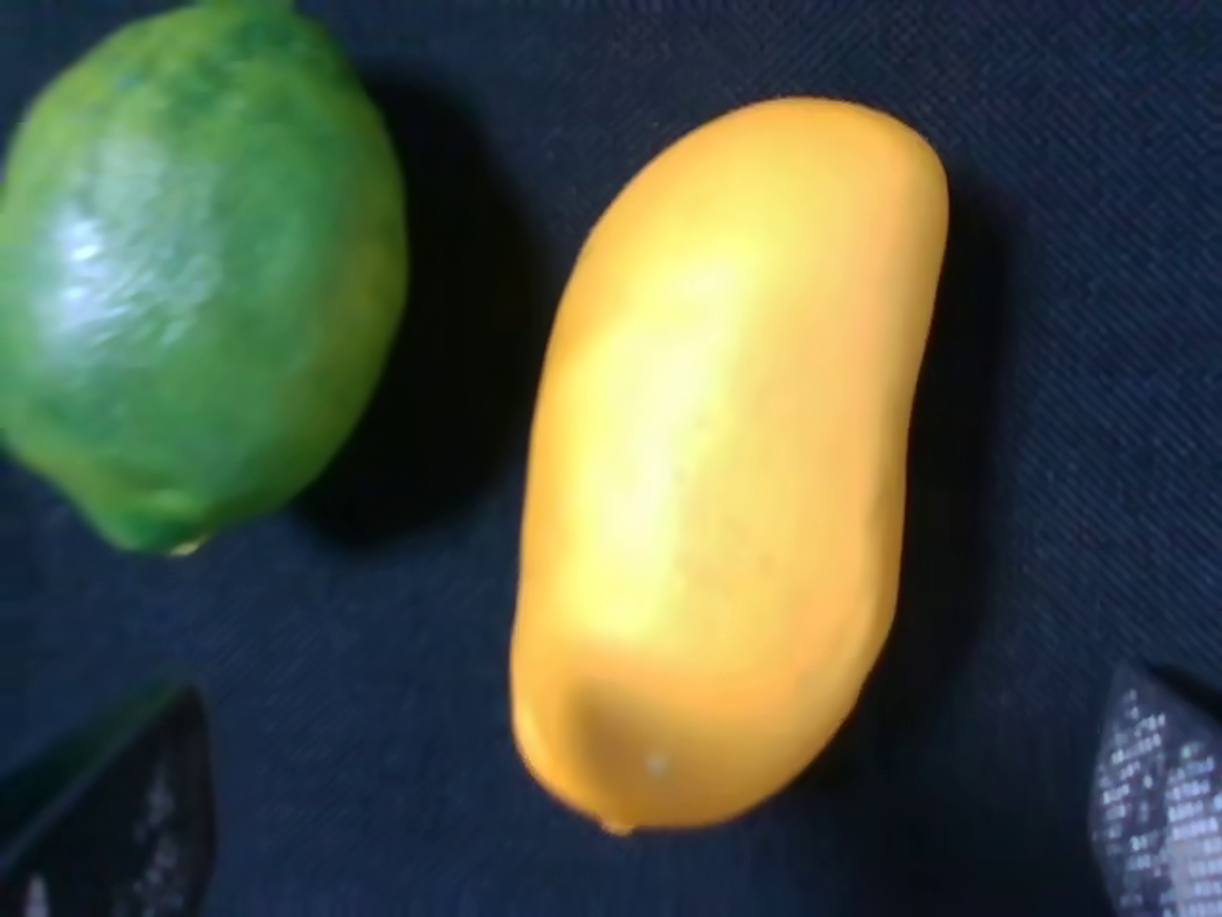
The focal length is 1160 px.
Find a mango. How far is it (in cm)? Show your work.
Pixel: (726, 461)
Opposite edges: (672, 825), (770, 102)
Apparent size = sqrt((770 - 672)**2 + (825 - 102)**2) = 730 px
Real size ~ 11.1 cm
Depth = focal length * real size / apparent size = 1160 * 11.1 / 730 = 17.6 cm
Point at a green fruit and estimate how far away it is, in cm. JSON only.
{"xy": [193, 268], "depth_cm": 17.2}
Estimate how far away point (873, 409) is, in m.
0.168
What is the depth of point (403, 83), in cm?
21.7
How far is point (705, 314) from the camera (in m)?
0.165
